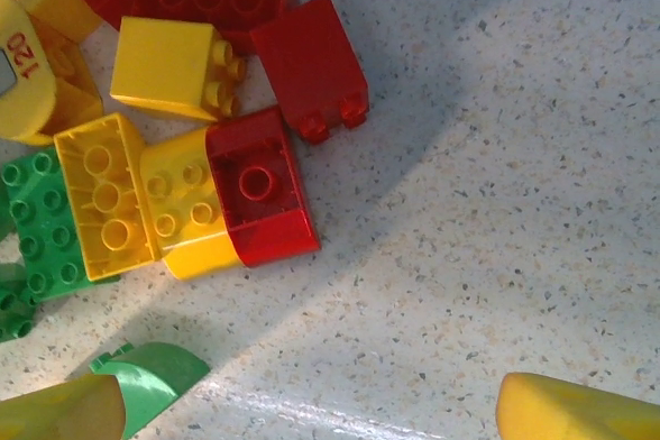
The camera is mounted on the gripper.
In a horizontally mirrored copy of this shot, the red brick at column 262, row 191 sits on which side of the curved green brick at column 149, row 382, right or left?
left
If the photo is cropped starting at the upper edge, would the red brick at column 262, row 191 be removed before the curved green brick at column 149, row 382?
yes
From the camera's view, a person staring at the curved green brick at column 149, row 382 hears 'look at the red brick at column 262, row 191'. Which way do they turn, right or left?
right
